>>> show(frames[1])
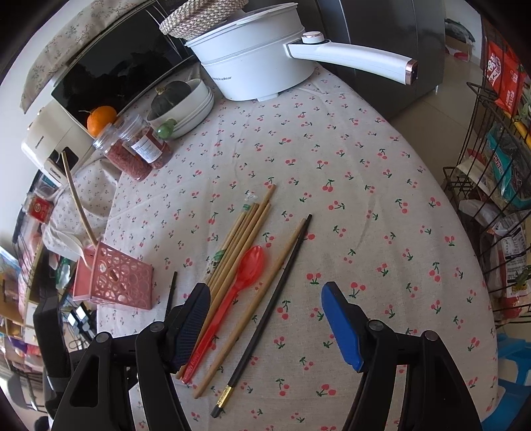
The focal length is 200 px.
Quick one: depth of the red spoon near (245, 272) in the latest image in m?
approx. 0.208 metres
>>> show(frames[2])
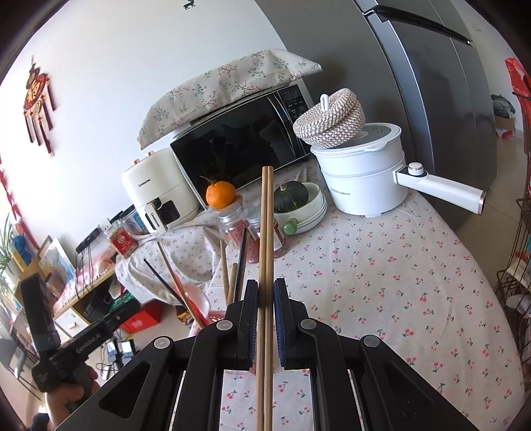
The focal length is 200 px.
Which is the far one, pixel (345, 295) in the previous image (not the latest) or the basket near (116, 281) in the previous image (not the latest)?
the basket near (116, 281) in the previous image (not the latest)
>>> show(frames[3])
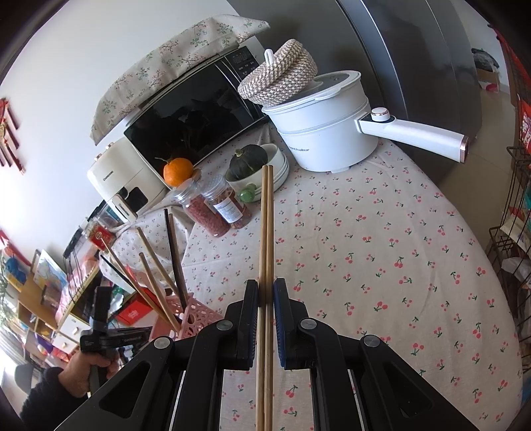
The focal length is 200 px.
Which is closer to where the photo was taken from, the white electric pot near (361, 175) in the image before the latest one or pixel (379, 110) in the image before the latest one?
the white electric pot near (361, 175) in the image before the latest one
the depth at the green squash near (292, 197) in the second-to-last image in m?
approx. 0.495 metres
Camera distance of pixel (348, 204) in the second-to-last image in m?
approx. 0.452 metres
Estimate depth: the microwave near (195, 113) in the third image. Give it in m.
approx. 0.492 metres
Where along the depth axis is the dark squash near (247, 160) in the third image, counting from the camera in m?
approx. 0.447 metres
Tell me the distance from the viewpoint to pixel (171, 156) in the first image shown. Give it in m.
approx. 0.368 metres
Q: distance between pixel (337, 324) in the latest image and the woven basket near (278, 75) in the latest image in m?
approx. 0.394 metres
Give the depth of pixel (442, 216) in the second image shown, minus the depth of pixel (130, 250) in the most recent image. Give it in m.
-0.154 metres
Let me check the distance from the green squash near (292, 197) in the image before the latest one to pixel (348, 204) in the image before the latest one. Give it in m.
approx. 0.139 metres
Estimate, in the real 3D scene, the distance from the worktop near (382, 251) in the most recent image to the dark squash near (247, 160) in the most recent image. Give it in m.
approx. 0.342 metres
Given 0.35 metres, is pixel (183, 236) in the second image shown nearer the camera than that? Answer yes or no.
no
